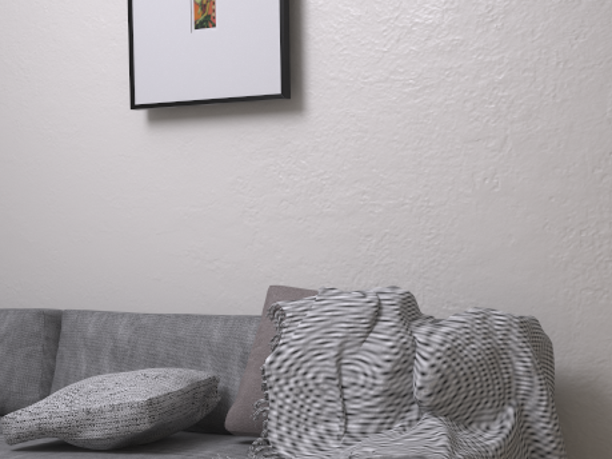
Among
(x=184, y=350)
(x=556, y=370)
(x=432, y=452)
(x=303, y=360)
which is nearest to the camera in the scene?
(x=432, y=452)

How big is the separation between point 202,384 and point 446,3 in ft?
3.91

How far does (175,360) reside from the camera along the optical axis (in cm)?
326

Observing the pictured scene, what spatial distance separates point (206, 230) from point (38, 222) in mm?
706

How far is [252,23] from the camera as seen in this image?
3.46 meters

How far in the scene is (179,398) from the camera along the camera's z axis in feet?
9.44

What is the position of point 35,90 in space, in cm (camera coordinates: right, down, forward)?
(-88, -45, 405)

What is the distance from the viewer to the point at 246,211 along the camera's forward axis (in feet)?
11.7

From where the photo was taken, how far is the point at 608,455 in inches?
115

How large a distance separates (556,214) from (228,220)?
1059mm

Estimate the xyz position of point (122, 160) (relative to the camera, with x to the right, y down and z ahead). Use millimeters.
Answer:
(-573, -212, 3833)

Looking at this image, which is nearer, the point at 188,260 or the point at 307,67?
the point at 307,67

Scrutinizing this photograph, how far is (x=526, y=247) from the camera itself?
120 inches

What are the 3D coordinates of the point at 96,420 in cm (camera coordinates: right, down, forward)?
(-48, 45, 280)

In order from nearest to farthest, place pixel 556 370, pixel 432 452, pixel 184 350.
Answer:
pixel 432 452 < pixel 556 370 < pixel 184 350

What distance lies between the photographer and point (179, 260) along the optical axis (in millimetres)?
3706

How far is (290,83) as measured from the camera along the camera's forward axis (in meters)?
3.41

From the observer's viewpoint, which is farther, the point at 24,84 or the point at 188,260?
the point at 24,84

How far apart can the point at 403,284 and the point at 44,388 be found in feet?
3.66

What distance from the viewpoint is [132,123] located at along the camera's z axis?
150 inches

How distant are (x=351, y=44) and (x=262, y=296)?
2.56 feet

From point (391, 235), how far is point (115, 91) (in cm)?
110
